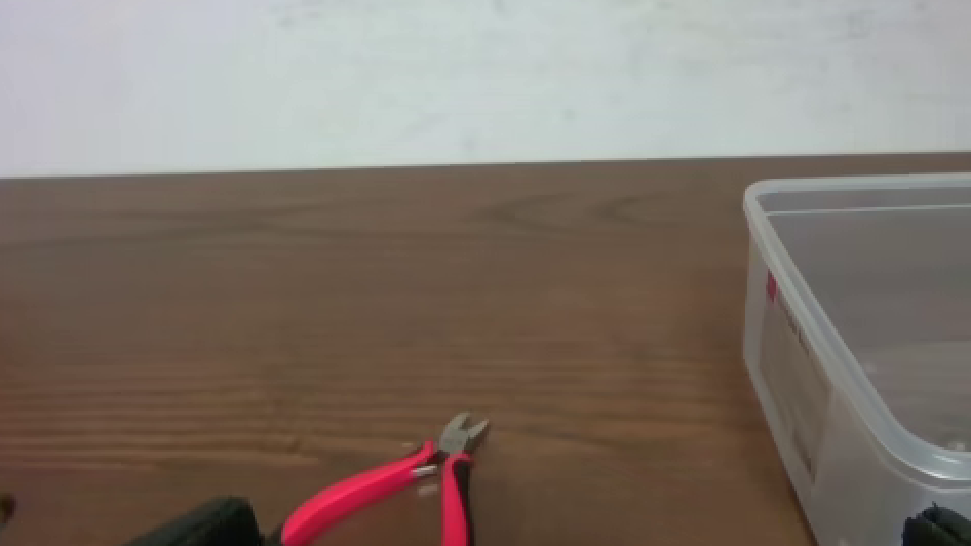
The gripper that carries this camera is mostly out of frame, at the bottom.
**Question:** Side of the pliers located at (446, 452) with respect to the end effector: left or right?
**Answer:** Left

**Question:** If the gripper moves 0.1 meters in the direction it points, is it still short of the pliers located at (446, 452), or not?
**Answer:** Yes

